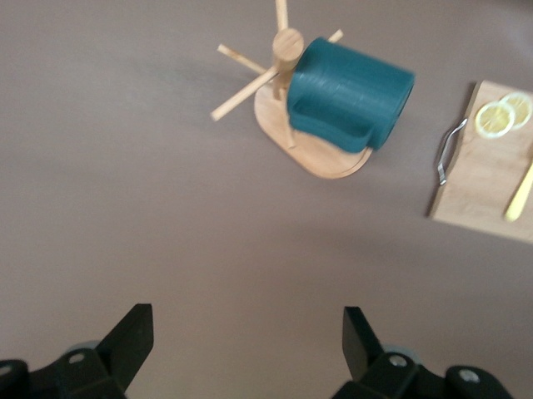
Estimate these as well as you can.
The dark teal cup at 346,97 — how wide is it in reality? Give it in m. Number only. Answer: 0.10
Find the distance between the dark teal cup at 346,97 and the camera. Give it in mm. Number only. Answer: 275
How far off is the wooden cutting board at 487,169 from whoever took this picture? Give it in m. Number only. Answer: 0.55
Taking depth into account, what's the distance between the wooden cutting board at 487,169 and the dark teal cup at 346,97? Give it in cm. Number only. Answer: 41
